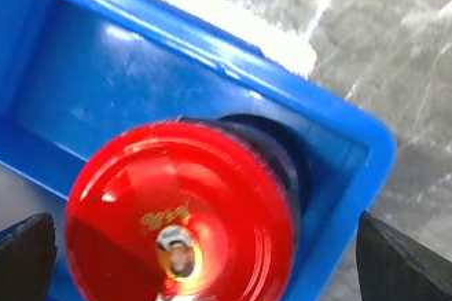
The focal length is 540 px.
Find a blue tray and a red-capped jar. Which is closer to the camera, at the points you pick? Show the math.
Blue tray: pixel (32, 59), depth ≈ 29.7 cm
Red-capped jar: pixel (180, 221), depth ≈ 14.7 cm
Depths: 14.7 < 29.7
Closer: red-capped jar
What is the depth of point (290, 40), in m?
0.274
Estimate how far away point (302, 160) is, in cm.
26.6
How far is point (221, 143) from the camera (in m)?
0.144
